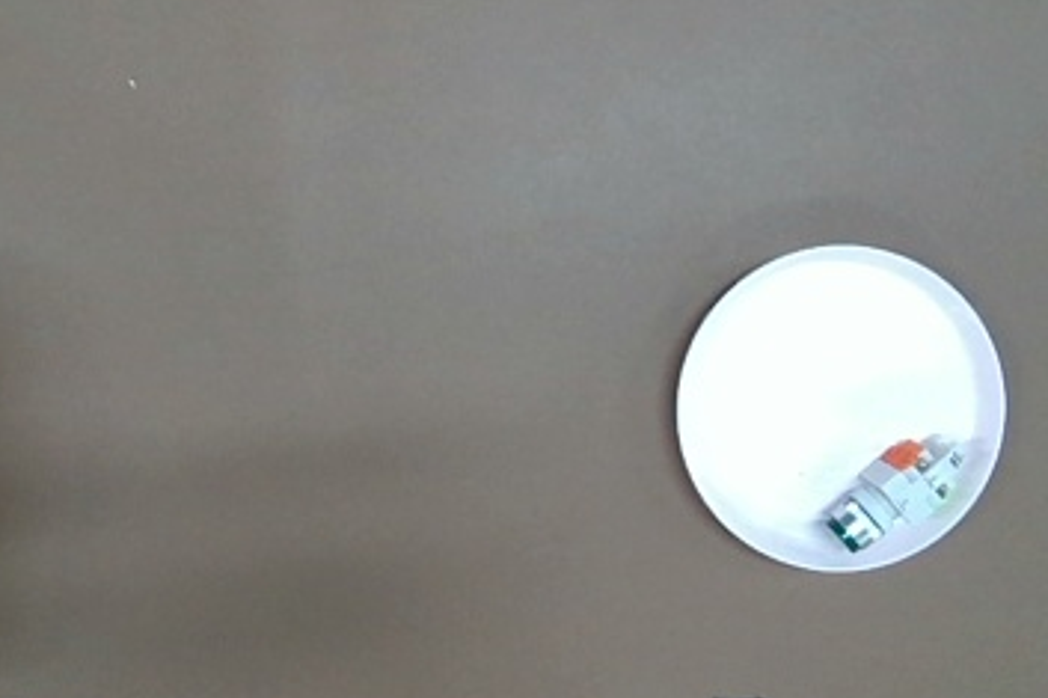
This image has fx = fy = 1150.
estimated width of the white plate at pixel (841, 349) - 18.3 cm
